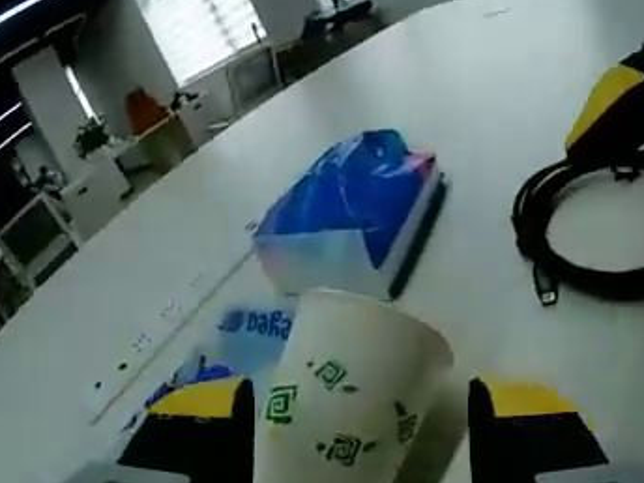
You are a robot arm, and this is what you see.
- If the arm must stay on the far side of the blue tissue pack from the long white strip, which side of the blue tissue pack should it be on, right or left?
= right
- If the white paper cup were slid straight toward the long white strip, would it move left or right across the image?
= left
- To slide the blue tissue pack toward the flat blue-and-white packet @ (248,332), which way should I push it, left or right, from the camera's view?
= left
